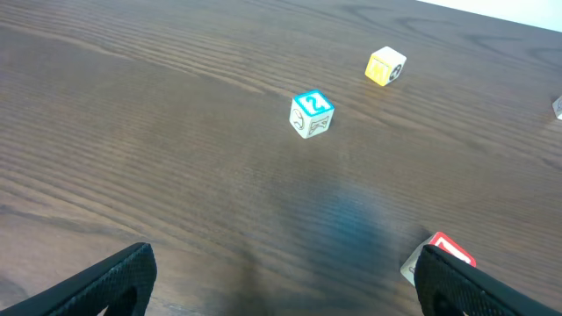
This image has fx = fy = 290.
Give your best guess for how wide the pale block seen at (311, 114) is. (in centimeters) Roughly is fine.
The estimated width of the pale block seen at (311, 114) is 4 cm.
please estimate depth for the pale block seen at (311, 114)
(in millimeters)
Looking through the camera, the pale block seen at (311, 114) is about 255 mm away.
